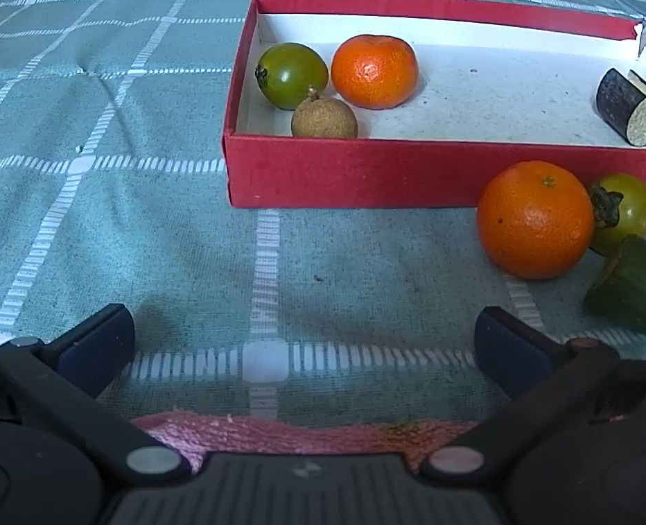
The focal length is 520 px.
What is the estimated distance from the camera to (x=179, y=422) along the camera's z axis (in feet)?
0.387

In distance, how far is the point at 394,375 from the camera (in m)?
0.148

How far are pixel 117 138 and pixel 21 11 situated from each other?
1.042 feet

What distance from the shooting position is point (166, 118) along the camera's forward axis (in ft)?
0.826

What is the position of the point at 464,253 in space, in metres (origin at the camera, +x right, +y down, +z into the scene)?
(0.053, -0.003, 0.189)

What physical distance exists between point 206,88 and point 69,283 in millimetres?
157

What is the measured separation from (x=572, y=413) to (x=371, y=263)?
11.3 cm

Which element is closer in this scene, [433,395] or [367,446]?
[367,446]

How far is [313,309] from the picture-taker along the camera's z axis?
167mm

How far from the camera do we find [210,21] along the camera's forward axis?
1.198 feet

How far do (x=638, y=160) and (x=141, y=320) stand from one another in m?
0.203

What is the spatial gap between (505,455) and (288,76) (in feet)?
0.692

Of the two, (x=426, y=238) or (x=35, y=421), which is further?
(x=426, y=238)

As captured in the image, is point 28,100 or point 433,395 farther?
point 28,100

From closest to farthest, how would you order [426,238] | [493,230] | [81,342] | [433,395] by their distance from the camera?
[81,342]
[433,395]
[493,230]
[426,238]

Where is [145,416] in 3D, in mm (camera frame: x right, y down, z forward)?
(-45, 40, 123)

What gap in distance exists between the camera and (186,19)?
36.6 centimetres

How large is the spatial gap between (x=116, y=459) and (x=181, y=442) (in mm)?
50

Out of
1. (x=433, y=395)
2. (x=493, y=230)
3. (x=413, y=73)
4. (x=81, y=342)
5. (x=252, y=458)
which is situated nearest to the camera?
(x=252, y=458)

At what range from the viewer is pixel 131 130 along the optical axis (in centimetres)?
24.2

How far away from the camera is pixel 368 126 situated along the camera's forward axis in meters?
0.248

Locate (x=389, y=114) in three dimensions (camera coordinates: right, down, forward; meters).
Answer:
(0.035, -0.075, 0.257)

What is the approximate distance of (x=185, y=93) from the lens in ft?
0.898
